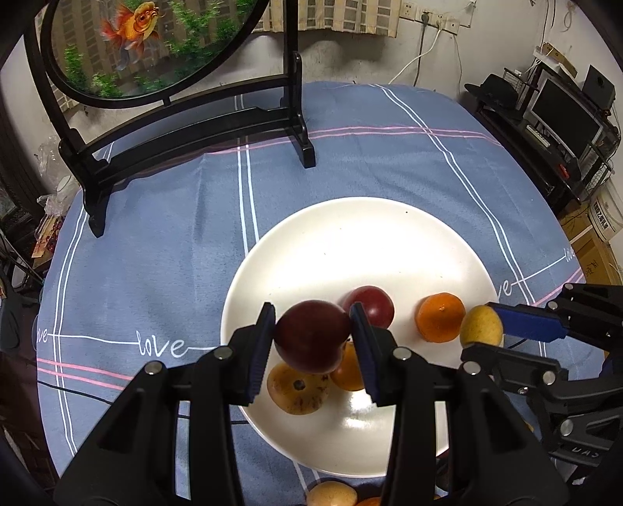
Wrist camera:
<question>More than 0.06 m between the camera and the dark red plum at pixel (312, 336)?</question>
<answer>yes</answer>
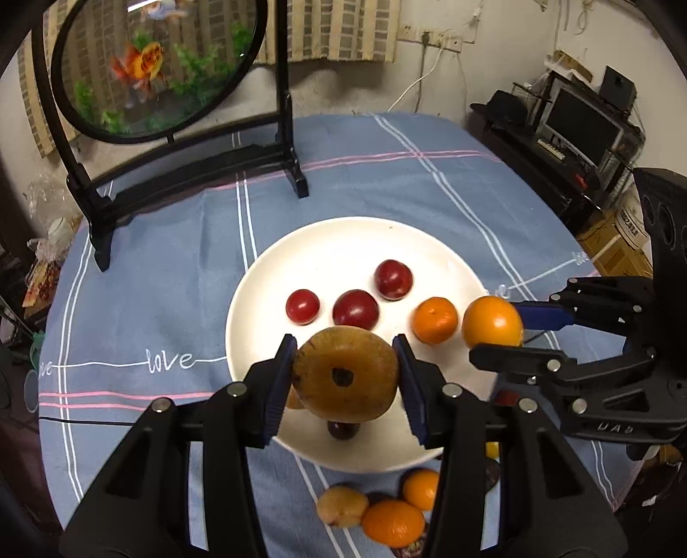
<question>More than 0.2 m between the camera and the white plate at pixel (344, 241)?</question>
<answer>yes</answer>
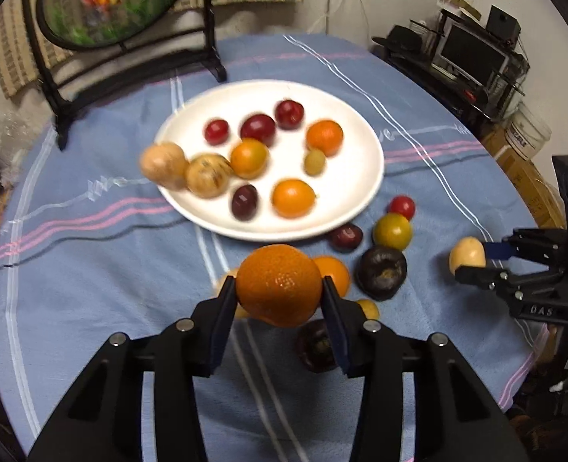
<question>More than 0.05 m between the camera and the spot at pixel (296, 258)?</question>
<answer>yes</answer>
